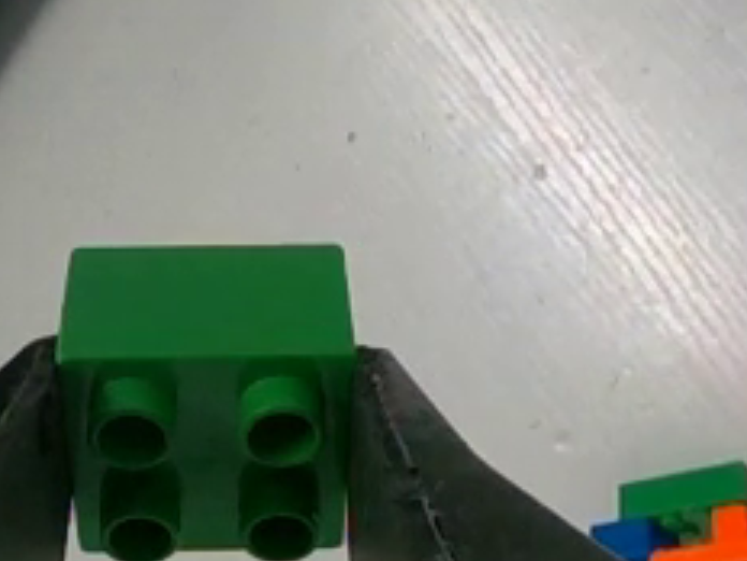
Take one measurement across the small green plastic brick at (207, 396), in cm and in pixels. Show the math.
Physical size ≈ 3.5 cm
Opposite edges: (205, 250), (211, 550)
Size in the image = √((211 - 205)² + (550 - 250)²) = 300 px
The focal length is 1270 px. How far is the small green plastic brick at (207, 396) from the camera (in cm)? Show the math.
Distance = focal length · physical size / size in the image = 1270 · 3.5 / 300 = 14.8 cm
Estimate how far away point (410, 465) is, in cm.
10.3
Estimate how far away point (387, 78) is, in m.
0.371
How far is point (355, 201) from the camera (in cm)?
37.9
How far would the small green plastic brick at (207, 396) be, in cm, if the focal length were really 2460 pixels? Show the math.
Distance = focal length · physical size / size in the image = 2460 · 3.5 / 300 = 28.7 cm
